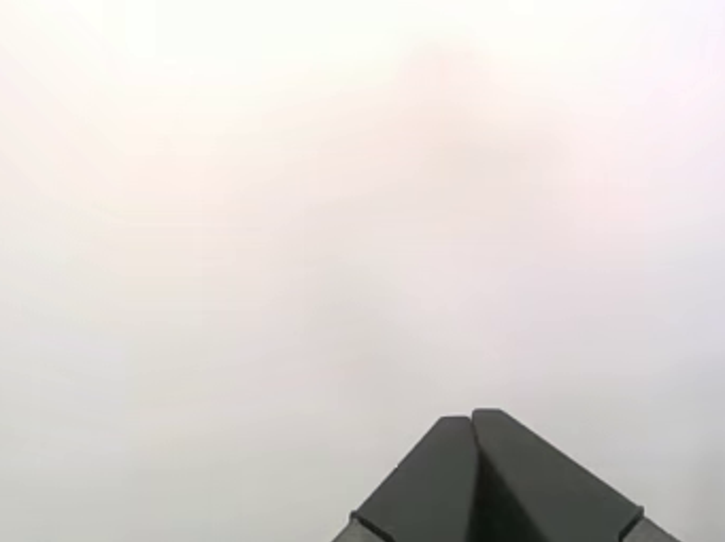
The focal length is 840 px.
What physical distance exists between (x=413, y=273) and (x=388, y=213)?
0.260 ft

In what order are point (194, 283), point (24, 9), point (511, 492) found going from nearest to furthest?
1. point (511, 492)
2. point (24, 9)
3. point (194, 283)

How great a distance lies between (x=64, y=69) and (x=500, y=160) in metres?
0.486

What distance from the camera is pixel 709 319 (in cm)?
108.9

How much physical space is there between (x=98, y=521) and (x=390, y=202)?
51.6 cm

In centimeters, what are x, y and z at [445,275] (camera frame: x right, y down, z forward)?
(10.0, 0.5, 100.3)

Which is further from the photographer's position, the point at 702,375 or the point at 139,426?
the point at 702,375

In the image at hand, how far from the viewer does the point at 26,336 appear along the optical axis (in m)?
0.935

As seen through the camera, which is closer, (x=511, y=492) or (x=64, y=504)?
(x=511, y=492)

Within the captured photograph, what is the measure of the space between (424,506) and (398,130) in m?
0.893

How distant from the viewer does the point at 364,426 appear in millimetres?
1035

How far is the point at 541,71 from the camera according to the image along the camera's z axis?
959 mm

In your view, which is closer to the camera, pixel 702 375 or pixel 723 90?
pixel 723 90

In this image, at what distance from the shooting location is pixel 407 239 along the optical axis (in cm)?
98.4

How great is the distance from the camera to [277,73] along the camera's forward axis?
91.2cm

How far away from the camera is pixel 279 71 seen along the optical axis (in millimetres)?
913

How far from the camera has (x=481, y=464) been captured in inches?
3.44

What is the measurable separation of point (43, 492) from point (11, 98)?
450 mm

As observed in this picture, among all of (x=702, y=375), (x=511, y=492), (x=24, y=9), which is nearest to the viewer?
(x=511, y=492)

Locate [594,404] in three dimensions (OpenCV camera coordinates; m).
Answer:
(0.308, 0.178, 1.096)

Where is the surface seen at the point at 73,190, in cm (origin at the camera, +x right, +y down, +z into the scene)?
(-30.8, -8.6, 90.6)

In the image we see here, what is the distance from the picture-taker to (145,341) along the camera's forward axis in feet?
3.143

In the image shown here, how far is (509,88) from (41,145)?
1.688ft
